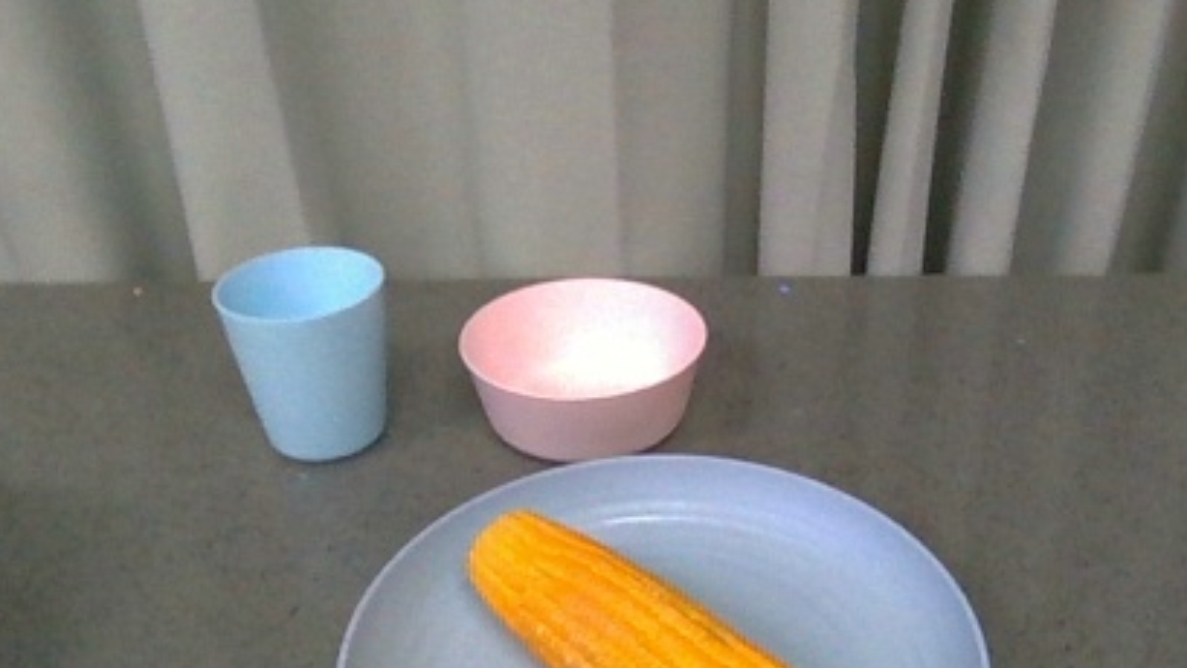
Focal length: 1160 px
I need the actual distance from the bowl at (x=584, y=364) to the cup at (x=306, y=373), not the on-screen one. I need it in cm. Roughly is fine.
About 15 cm.
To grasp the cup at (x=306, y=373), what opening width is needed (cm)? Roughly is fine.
About 7 cm.
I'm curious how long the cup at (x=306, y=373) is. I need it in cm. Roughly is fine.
About 10 cm.
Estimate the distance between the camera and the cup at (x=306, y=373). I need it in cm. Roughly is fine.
About 51 cm.
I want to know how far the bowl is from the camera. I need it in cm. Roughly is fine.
About 61 cm.
